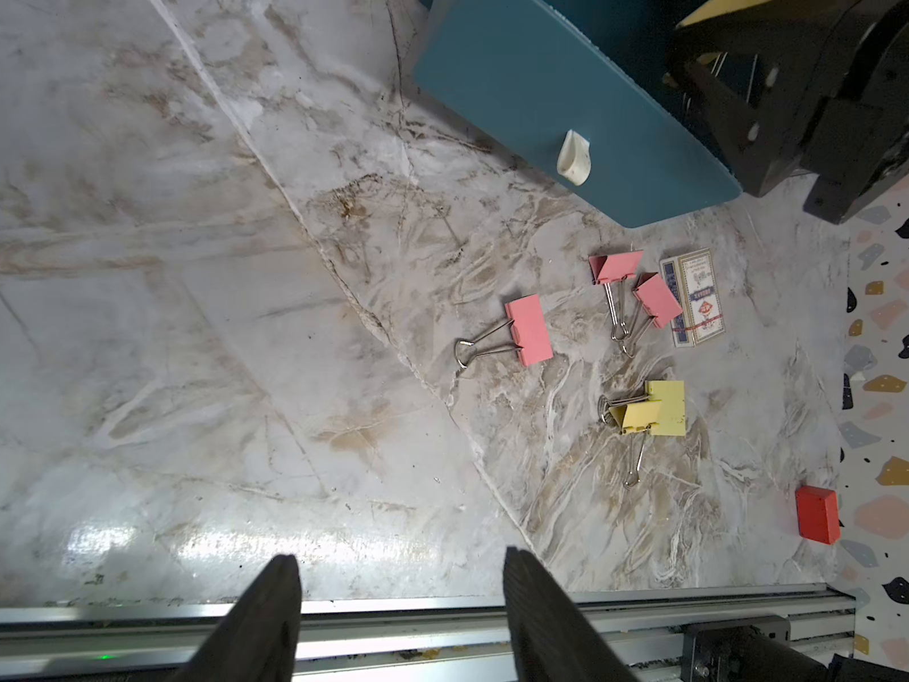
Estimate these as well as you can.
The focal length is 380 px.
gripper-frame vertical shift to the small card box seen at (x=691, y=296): down by 3.6cm
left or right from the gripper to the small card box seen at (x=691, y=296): right
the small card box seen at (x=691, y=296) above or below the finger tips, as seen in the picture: above
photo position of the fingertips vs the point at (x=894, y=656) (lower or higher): higher
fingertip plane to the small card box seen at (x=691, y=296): 30.8cm
